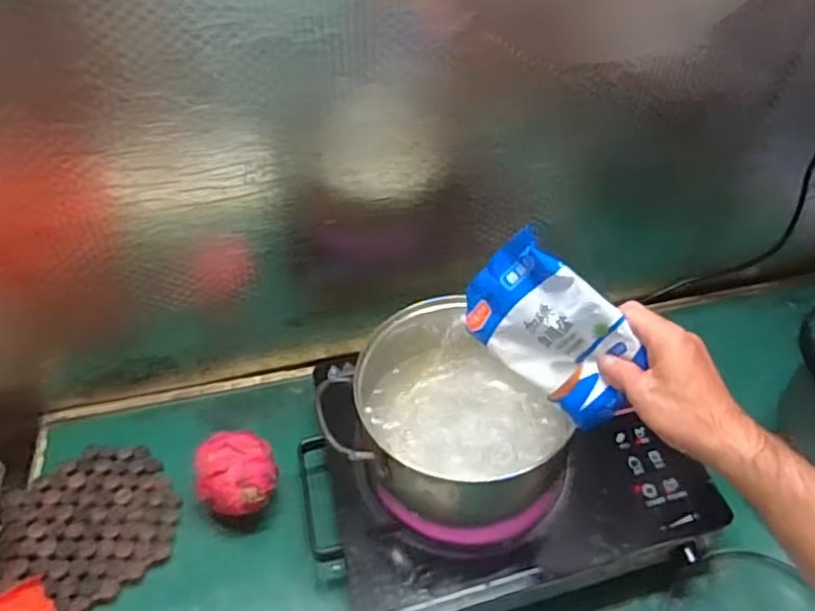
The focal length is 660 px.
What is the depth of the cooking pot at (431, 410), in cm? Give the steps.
Endpoints: (374, 331), (526, 510)
Real size ≈ 24.5 cm
Size in the image = √((526 − 374)² + (510 − 331)²) = 235 px
Depth = focal length × real size ÷ size in the image = 660 × 24.5 ÷ 235 = 68.8 cm
